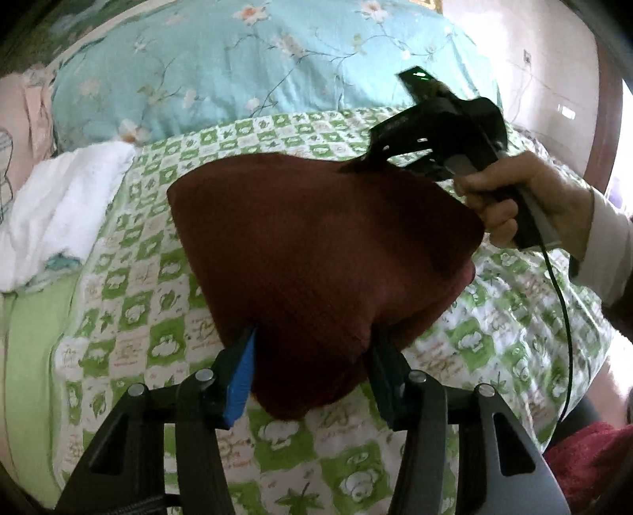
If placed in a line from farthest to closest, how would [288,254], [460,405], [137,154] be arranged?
[137,154]
[288,254]
[460,405]

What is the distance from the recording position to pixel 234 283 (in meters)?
0.139

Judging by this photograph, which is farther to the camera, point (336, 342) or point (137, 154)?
point (137, 154)

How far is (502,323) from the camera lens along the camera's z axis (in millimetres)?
176

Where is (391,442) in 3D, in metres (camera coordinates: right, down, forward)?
(0.052, 0.114, 0.123)

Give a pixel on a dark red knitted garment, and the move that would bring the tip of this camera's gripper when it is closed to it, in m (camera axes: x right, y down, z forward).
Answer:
(317, 254), offset (0.004, -0.042, 0.012)

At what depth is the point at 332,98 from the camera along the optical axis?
0.509 m

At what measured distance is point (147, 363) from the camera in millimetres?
162

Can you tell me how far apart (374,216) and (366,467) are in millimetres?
176

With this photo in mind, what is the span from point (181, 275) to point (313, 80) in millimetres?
528

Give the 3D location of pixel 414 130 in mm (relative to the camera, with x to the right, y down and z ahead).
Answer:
(88, -115, 172)

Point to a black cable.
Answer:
(569, 343)

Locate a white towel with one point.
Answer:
(59,210)

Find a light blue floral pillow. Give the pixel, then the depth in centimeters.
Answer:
[245, 67], 39.0 centimeters

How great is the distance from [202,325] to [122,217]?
0.292 meters

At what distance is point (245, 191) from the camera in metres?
0.181

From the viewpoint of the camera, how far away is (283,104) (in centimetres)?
49.0

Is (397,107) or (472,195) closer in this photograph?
(472,195)

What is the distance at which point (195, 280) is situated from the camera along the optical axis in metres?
0.229

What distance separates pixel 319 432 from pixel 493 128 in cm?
26.0

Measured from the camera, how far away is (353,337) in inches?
4.49
